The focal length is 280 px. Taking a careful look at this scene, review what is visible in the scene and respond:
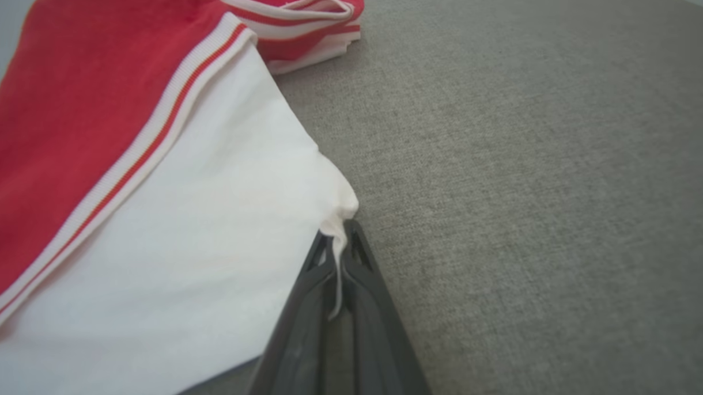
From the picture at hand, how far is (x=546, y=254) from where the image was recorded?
0.087 meters

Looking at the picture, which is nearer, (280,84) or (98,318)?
(98,318)

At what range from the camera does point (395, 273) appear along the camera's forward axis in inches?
3.50

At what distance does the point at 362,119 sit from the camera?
5.02 inches

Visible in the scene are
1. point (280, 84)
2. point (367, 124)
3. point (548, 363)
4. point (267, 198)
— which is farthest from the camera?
point (280, 84)

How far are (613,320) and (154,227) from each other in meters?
0.150

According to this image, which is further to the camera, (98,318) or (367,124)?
(367,124)

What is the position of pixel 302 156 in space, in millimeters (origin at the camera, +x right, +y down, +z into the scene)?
(-19, -16, 112)

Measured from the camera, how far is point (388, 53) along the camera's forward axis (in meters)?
0.158

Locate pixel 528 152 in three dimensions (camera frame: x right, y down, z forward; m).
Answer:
(0.067, -0.017, 0.107)

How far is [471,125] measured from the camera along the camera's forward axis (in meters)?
0.118

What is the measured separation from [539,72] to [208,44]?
0.153 meters

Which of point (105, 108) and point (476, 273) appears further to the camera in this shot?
point (105, 108)

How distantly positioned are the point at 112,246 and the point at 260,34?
107 mm

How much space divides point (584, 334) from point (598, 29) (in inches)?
6.80

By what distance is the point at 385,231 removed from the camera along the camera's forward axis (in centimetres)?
9.7

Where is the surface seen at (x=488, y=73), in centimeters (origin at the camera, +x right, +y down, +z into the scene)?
(6.7, -6.0, 13.7)

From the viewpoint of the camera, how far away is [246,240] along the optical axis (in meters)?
0.097

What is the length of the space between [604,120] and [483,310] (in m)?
0.096

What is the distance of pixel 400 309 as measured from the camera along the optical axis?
0.083 m

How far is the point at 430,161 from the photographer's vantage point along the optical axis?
11.0 centimetres

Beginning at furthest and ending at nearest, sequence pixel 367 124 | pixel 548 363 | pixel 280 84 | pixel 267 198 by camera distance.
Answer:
pixel 280 84 → pixel 367 124 → pixel 267 198 → pixel 548 363

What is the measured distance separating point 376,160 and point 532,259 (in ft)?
0.205
